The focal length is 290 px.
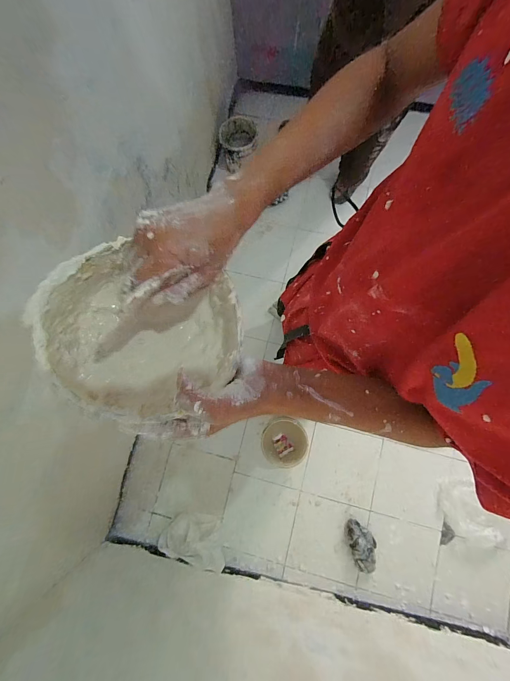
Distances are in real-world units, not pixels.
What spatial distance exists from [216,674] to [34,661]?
0.476 metres

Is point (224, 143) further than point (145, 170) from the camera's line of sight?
Yes

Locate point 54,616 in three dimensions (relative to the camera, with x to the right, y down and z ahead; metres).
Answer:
(-0.605, 0.830, 0.883)

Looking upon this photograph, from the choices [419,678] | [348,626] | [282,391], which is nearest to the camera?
[282,391]

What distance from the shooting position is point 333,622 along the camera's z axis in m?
1.043

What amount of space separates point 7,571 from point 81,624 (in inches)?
14.25

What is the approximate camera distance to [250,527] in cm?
126.8

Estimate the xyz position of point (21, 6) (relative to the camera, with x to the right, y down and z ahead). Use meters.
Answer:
(-0.478, -0.683, 0.600)

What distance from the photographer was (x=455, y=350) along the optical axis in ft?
0.643

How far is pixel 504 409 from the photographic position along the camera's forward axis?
183 millimetres

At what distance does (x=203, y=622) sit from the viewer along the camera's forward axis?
986 mm

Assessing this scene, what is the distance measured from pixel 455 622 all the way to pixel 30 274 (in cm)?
190.6

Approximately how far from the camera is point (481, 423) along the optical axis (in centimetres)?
20.5

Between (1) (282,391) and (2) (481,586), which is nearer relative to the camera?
(1) (282,391)

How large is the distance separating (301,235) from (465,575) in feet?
5.449

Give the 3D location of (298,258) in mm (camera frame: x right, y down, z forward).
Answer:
(222, -417, 1482)

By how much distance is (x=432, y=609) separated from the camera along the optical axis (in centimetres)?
121.1

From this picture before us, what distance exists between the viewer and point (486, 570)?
4.089 feet

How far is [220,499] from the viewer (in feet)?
4.401

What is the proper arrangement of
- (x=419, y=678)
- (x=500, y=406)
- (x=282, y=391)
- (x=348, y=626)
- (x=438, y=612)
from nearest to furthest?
(x=500, y=406), (x=282, y=391), (x=419, y=678), (x=348, y=626), (x=438, y=612)

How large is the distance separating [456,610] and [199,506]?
3.783 ft

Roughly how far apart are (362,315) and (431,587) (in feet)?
5.070

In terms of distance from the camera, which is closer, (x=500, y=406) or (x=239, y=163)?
(x=500, y=406)
